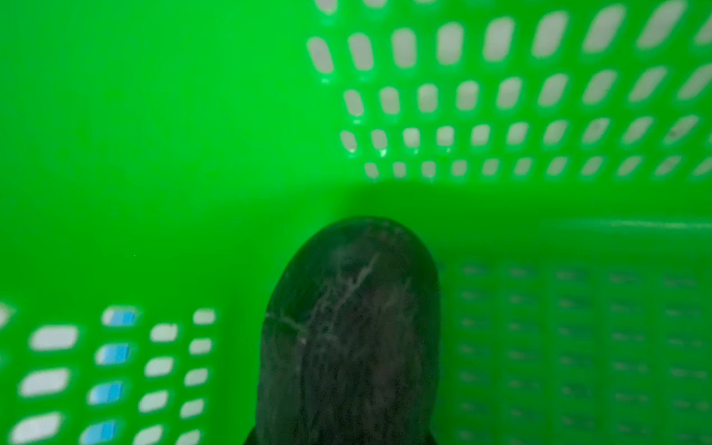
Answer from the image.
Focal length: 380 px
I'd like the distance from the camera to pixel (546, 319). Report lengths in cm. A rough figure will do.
That's 10 centimetres.
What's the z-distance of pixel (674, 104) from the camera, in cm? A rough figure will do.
Around 8 centimetres.
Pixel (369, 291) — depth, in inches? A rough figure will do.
3 inches, roughly.
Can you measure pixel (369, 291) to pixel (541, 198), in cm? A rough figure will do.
About 6 centimetres apart.
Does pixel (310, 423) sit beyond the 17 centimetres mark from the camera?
no
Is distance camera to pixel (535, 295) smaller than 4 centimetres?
no
